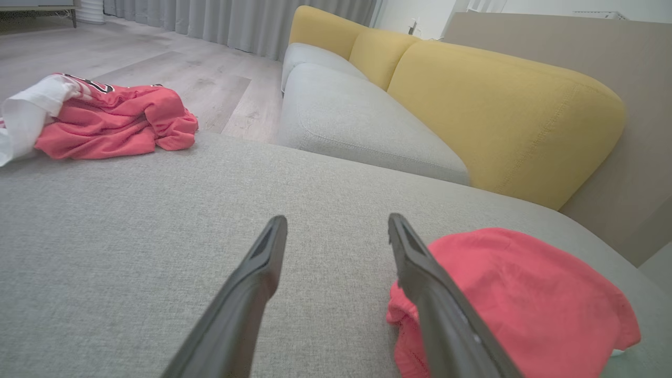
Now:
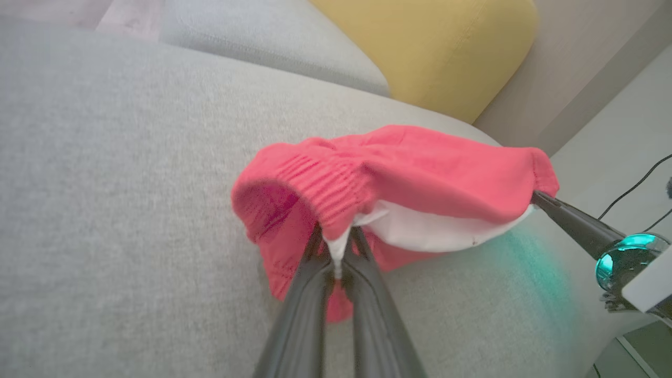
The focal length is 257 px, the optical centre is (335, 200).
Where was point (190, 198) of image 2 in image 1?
[337, 277]
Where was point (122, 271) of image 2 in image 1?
[304, 325]
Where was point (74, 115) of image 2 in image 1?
[266, 212]
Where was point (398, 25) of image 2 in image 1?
[476, 119]
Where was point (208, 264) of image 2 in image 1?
[352, 329]
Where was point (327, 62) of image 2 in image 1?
[412, 154]
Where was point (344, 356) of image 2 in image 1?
out of view
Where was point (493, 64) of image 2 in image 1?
[579, 153]
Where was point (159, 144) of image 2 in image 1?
[315, 235]
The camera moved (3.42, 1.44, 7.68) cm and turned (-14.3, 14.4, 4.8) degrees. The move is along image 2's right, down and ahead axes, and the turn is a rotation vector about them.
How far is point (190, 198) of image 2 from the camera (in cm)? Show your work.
Match in image 1: (337, 277)
Lens distortion: small
Corrected for the turn = (337, 277) rotated by (14.3, -14.4, -4.8) degrees = (276, 214)
Parallax in x = 276 - 190 = 86 px
Pixels from centre = 276 - 335 = -59 px
Depth = (focal length · move right - pixels from centre · move ahead) / parallax = (257 · 3.42 - (-59) · 7.68) / 86 = (878.94 - (-453.12)) / 86 = 1332.06 / 86 = 15.5 cm
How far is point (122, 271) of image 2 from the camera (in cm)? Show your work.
Match in image 1: (304, 325)
Lens distortion: too large to triangulate
Depth ≈ 11.6 cm
